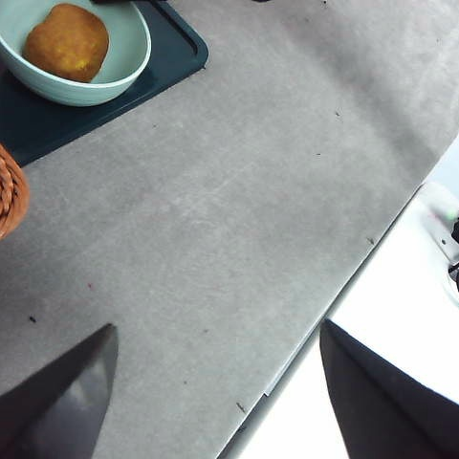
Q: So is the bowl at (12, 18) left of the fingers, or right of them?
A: It's left for the bowl at (12, 18).
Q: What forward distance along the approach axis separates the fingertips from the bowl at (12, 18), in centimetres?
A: Close to 27.9 cm.
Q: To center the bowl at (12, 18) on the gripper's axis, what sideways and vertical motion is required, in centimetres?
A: It's 16.6 cm to the left and 10.7 cm up.
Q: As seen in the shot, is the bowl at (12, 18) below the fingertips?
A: No.
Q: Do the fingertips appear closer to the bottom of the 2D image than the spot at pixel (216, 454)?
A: No.
